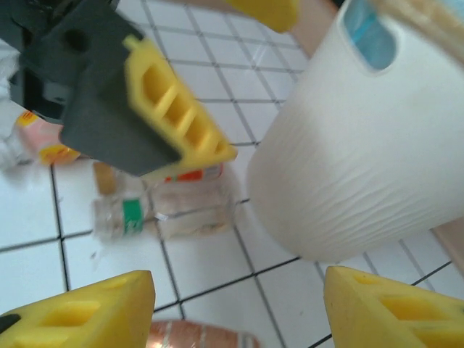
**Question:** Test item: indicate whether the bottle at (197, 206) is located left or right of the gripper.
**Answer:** Left.

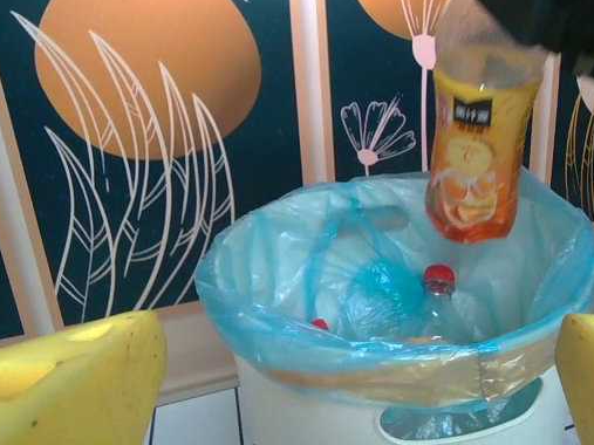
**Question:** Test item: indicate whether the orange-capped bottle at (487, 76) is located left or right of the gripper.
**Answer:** Right.

